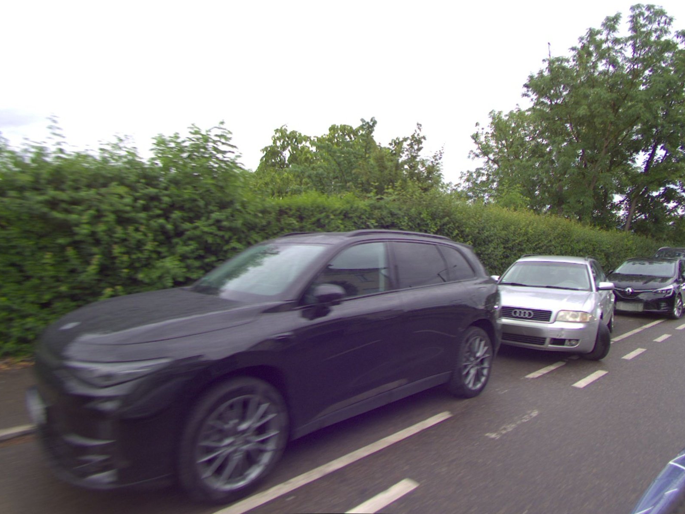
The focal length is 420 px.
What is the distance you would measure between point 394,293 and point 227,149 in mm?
4379

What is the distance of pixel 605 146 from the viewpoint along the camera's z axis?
75.2ft

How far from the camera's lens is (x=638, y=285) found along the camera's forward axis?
10.4 meters

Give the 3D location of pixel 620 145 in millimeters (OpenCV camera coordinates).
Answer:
(16188, -6242, 24680)

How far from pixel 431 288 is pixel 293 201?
4.47 metres

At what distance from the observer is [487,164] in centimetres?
3998

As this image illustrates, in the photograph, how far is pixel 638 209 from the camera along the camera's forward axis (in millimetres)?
25780

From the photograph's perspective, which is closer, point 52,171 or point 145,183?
point 52,171

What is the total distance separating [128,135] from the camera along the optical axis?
6.20 metres

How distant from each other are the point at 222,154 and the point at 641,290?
10.1 m

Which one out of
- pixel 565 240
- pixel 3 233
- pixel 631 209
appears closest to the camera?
pixel 3 233

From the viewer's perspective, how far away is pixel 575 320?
5685mm

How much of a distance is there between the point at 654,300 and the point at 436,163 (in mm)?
6308

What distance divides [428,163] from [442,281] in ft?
30.2

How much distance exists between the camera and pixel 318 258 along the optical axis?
3.28 metres

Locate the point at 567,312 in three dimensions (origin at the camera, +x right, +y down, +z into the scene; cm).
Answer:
(313, 75, 592)

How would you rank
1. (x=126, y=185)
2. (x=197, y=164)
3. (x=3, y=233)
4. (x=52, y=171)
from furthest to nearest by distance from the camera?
1. (x=197, y=164)
2. (x=126, y=185)
3. (x=52, y=171)
4. (x=3, y=233)

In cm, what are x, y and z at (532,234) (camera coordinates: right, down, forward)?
(592, -69, 1325)

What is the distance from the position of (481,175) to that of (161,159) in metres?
38.1

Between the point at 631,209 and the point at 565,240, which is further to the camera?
the point at 631,209

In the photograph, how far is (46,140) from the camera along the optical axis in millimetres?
5209

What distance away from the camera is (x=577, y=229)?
17181 mm

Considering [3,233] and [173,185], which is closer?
[3,233]
